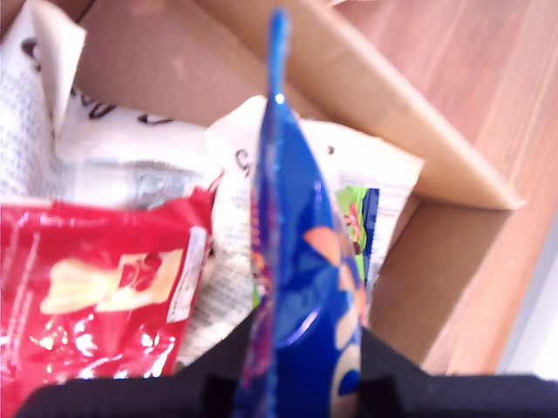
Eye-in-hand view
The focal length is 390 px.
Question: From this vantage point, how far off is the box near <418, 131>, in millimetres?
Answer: 188

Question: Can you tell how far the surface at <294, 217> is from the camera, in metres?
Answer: 0.074

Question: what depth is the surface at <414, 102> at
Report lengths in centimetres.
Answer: 17.4

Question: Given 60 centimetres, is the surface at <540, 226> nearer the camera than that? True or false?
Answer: true

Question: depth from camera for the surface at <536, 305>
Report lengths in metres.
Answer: 0.318

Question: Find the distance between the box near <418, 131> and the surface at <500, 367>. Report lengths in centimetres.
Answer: 22.6

